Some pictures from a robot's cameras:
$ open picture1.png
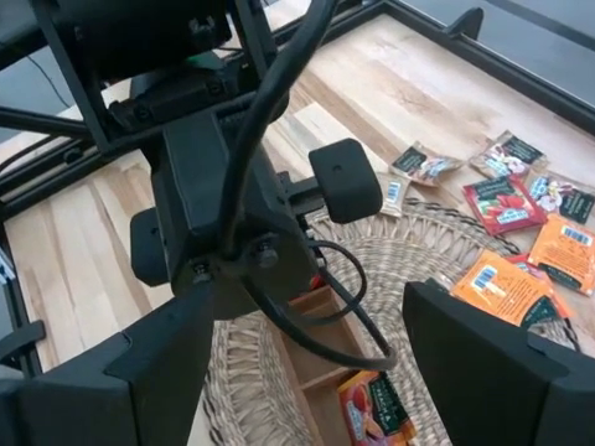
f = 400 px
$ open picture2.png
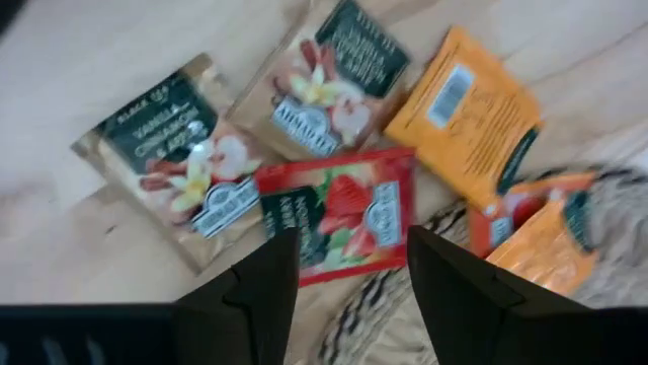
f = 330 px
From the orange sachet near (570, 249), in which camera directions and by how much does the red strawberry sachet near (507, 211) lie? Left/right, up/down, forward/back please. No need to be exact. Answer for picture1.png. left: 5 centimetres, up: 4 centimetres and forward: 4 centimetres
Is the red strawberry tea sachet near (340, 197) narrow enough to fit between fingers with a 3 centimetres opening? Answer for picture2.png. no
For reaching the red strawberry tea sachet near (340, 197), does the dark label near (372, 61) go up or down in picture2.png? down
